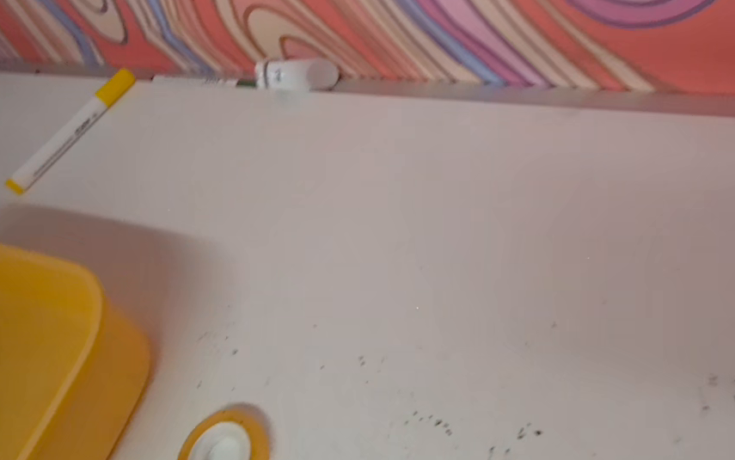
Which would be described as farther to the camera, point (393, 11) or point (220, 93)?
point (220, 93)

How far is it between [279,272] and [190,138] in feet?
0.58

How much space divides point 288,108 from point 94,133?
191mm

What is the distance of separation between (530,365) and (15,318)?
0.39m

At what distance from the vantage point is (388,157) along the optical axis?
45.5cm

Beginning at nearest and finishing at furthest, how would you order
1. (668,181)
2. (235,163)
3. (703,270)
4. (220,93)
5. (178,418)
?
(703,270)
(668,181)
(178,418)
(235,163)
(220,93)

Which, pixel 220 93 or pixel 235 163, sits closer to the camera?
pixel 235 163

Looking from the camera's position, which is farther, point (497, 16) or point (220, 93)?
point (220, 93)

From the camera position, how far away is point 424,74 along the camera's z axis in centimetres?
49.6

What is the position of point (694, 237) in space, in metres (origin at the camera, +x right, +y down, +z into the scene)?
(0.206, 0.004, 0.331)

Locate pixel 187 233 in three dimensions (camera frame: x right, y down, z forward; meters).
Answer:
(-0.131, 0.004, 0.481)

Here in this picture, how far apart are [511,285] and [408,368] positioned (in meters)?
0.08

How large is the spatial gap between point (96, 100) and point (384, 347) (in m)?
0.41

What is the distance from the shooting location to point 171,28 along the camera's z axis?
587 mm

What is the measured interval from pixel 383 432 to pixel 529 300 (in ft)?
0.38

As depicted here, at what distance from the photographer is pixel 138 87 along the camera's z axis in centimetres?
61.4

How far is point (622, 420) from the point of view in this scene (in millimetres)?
290

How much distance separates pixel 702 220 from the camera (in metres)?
0.34

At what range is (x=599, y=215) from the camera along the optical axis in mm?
364

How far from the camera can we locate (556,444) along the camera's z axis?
0.30 metres

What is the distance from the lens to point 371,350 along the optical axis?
0.37 metres

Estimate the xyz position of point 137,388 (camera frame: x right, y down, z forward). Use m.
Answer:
(-0.142, 0.097, 0.406)

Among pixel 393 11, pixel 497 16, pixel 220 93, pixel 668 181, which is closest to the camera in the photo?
pixel 668 181
